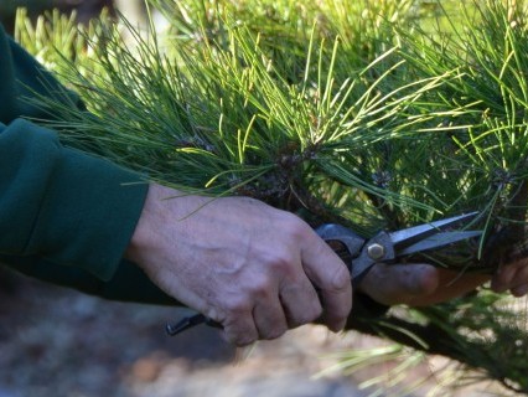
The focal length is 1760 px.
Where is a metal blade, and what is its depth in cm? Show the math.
Pixel: (426, 230)
Edge pixels: (392, 241), (477, 212)
Apparent size = √((477 - 392)² + (241 - 212)²) = 90 px
True size ≈ 5.3 cm
Depth = focal length × true size / apparent size = 1760 × 5.3 / 90 = 103.6 cm
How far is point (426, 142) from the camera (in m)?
1.03
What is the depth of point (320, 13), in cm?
122.0
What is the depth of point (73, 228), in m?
0.99
